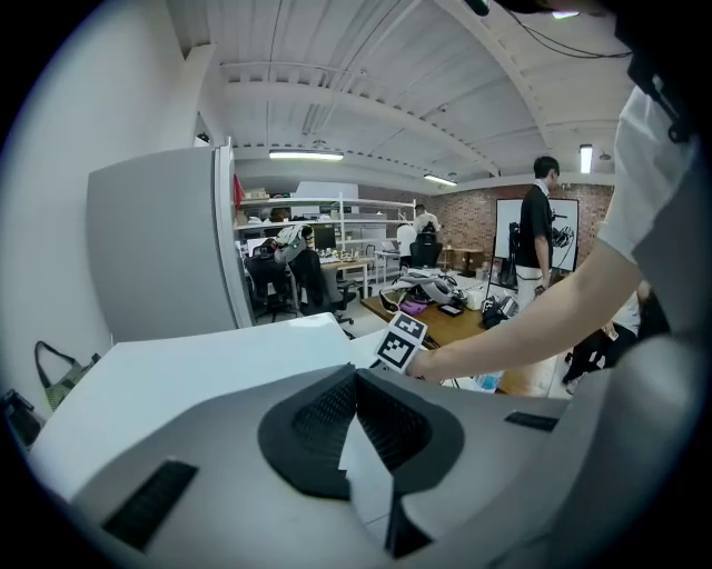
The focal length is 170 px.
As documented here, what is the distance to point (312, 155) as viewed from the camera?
2.933 m

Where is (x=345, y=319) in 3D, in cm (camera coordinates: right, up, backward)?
(-20.9, -67.0, -288.1)

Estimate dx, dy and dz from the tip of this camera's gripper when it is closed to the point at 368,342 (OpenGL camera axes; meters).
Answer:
(0.043, -0.222, -0.610)

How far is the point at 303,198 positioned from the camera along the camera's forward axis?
11.928 feet

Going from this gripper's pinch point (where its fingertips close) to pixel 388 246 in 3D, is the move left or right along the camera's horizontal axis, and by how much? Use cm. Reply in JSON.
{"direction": "right", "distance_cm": 91.8}

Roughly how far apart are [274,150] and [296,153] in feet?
1.468

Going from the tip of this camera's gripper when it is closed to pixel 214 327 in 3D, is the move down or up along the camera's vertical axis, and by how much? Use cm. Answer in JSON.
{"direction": "down", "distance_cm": 16.1}

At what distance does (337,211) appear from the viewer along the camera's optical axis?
4435mm

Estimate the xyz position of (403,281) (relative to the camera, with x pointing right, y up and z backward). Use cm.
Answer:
(34.7, -0.3, -124.1)

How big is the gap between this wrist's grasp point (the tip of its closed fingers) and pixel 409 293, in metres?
1.243

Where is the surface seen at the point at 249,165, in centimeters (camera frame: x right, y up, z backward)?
(-277.8, 301.4, -337.0)

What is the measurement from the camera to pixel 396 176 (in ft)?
17.594

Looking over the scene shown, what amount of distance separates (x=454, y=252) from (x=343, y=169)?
540.1 cm

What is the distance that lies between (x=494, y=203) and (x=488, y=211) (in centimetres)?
35.3

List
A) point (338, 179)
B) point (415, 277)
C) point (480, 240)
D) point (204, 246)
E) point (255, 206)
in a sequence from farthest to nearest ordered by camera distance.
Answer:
point (480, 240), point (338, 179), point (255, 206), point (415, 277), point (204, 246)

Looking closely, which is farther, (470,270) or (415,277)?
(470,270)

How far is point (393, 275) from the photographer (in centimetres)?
521.0

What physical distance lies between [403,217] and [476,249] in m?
3.293

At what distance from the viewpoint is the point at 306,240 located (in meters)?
1.855

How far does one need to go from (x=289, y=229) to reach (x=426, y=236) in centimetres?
261.7

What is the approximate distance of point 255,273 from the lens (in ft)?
7.725

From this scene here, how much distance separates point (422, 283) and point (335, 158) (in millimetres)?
3515

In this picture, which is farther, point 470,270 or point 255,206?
point 470,270

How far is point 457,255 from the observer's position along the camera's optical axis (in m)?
6.388

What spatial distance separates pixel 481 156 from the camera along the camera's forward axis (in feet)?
11.055

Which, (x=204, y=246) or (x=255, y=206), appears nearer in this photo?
(x=204, y=246)

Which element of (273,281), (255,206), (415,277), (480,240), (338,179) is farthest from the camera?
(480,240)
